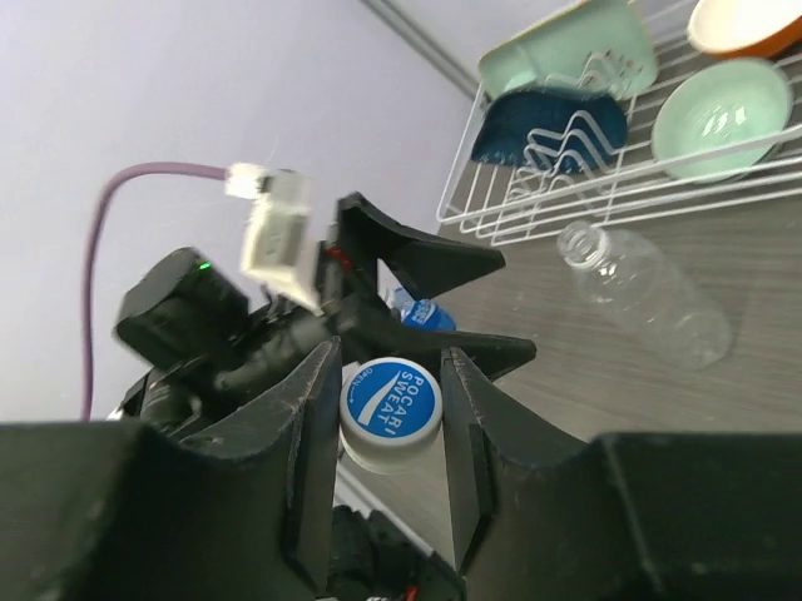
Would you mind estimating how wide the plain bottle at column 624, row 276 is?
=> about 6.1 centimetres
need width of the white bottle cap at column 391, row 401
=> about 2.6 centimetres
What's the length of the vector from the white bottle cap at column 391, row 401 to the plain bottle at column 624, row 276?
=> about 26.9 centimetres
